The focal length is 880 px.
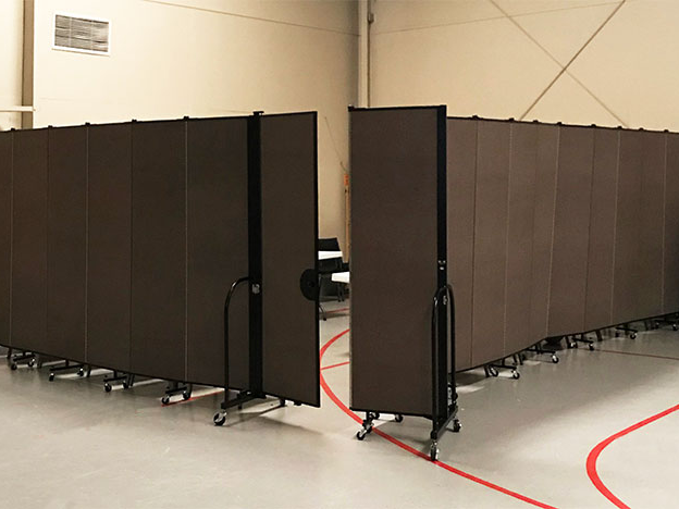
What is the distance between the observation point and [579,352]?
27.9ft

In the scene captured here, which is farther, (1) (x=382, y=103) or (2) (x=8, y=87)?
(1) (x=382, y=103)

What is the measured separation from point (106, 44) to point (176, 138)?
12.4 ft

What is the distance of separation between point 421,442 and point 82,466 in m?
2.03

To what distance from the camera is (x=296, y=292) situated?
5.86 m

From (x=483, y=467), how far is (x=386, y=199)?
5.56 ft

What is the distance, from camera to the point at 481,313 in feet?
22.1

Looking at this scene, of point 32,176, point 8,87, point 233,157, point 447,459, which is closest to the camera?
point 447,459

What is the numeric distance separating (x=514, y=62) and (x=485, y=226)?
5.64 meters

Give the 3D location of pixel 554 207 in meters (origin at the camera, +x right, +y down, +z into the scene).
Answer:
(1.89, -0.42, 7.73)

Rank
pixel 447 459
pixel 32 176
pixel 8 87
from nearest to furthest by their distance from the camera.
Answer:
pixel 447 459 → pixel 32 176 → pixel 8 87

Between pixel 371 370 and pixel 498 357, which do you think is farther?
pixel 498 357

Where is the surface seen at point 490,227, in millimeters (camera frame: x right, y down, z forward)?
(1154, -204, 6717)

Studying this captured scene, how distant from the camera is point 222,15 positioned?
36.2ft

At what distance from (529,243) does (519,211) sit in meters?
0.34

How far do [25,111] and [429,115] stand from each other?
17.1ft

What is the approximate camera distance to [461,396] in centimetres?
666

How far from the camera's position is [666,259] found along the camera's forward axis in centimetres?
965

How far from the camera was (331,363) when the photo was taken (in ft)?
26.6

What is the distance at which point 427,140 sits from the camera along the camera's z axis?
17.5 ft

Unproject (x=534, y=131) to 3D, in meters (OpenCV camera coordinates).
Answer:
(1.64, -1.04, 7.36)

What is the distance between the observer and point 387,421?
19.4 ft
